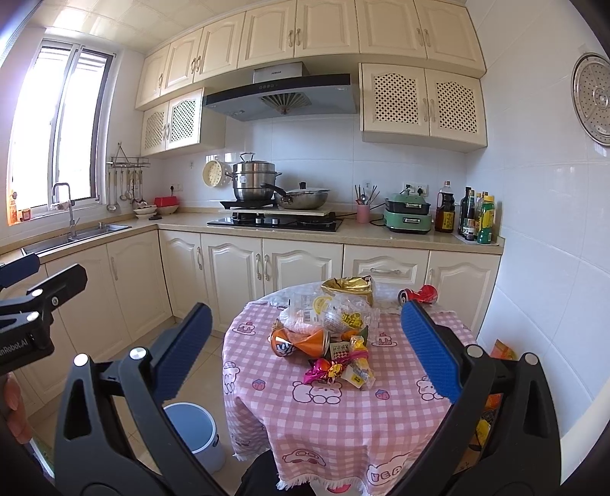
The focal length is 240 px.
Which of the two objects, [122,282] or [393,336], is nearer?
[393,336]

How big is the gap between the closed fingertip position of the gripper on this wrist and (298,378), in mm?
305

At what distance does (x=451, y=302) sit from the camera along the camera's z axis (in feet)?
3.266

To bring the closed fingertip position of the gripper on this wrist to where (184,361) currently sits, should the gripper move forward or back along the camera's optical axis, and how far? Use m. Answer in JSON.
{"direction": "back", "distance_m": 0.053}

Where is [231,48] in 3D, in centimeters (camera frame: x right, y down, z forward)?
(-49.4, -124.6, 114.4)

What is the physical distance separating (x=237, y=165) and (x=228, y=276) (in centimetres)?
67.2

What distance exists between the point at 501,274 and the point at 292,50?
1.658 metres

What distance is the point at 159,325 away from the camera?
4.521 ft

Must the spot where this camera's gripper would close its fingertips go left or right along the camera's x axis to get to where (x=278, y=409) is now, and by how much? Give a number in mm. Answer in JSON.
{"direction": "left", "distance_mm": 43}

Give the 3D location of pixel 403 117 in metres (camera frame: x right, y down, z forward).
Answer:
(0.540, -0.652, 1.107)

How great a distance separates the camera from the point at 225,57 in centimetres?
117.0

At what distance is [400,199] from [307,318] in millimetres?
906

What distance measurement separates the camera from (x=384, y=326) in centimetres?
50.9

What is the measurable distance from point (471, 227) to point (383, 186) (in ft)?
2.213

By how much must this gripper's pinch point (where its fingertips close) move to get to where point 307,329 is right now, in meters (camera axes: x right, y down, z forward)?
(0.001, 0.134, 0.275)

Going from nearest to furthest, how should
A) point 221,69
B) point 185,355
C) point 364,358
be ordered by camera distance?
point 185,355 < point 364,358 < point 221,69

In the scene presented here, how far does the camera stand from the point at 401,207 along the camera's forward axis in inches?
43.37

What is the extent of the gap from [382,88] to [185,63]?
4.695 feet

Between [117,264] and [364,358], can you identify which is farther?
[117,264]

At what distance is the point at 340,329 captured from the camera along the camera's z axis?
44.3cm

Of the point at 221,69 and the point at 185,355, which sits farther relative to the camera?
the point at 221,69

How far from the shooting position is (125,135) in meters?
1.436

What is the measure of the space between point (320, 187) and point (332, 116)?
0.519 meters

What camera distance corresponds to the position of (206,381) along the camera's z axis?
1.038 meters

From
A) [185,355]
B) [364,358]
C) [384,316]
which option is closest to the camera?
[185,355]

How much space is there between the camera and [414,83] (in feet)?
3.411

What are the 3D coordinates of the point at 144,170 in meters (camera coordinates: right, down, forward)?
(-1.475, -0.594, 1.727)
